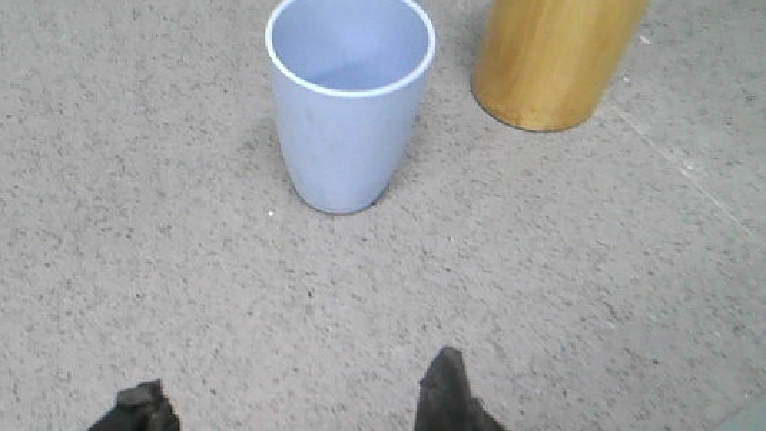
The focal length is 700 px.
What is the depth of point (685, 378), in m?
0.348
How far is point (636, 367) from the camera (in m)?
0.351
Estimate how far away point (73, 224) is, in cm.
39.7
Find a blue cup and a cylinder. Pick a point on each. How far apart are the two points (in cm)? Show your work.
Blue cup: pixel (351, 43), depth: about 36.5 cm
Cylinder: pixel (563, 20), depth: about 37.0 cm
Difference across the image: about 11.2 cm
Depth difference = 37.0 - 36.5 = 0.5 cm
Straight-line distance = sqrt(difference across the image^2 + depth difference^2) = sqrt(11.2^2 + 0.5^2) = 11.2 cm
